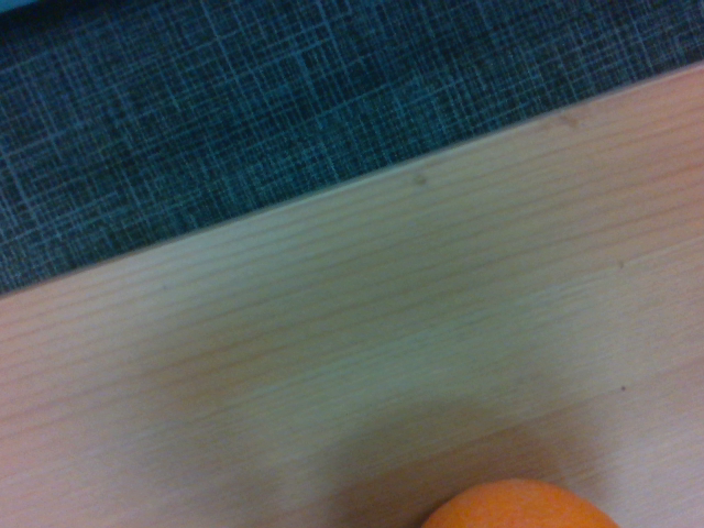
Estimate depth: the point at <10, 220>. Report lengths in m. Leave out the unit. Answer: 0.597
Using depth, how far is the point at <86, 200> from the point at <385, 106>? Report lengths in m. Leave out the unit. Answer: 0.283
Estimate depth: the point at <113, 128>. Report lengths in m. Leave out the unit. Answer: 0.597
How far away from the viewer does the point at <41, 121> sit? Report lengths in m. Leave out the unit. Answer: 0.591
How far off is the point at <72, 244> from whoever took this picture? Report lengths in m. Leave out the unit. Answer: 0.608
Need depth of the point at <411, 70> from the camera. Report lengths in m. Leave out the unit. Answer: 0.606
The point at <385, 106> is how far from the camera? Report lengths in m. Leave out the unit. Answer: 0.610
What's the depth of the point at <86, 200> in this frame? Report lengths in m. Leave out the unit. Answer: 0.603
